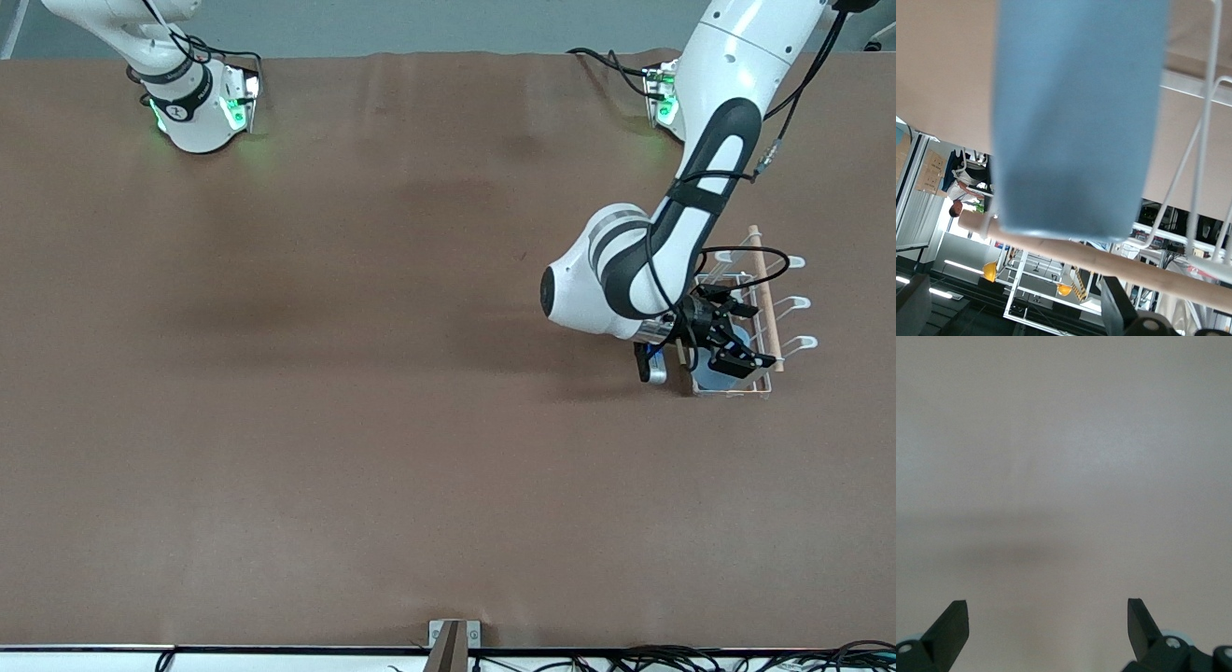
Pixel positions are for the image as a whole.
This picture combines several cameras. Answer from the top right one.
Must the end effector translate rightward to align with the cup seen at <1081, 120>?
yes
